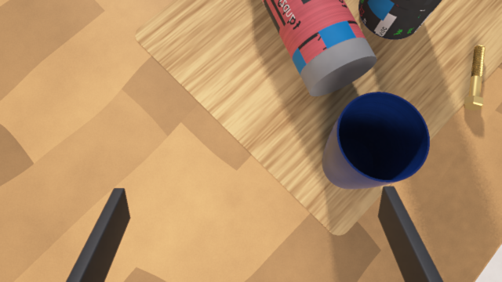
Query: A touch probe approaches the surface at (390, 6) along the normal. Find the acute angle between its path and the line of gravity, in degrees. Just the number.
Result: 90
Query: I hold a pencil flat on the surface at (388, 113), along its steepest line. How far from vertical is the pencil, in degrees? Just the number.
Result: 5
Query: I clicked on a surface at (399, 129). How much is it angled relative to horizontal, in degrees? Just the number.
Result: 85
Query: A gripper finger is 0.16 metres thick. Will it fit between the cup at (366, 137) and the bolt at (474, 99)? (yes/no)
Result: no
